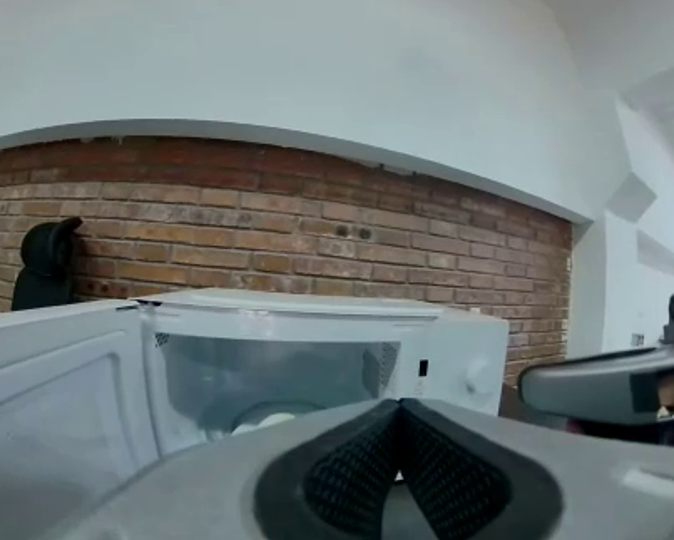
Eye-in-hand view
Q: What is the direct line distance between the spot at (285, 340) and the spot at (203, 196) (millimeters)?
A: 651
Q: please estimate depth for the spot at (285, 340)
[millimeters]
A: 265
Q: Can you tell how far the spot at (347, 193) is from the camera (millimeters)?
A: 795
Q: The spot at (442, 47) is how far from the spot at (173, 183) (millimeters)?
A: 1036
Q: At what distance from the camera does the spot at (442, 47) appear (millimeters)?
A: 724
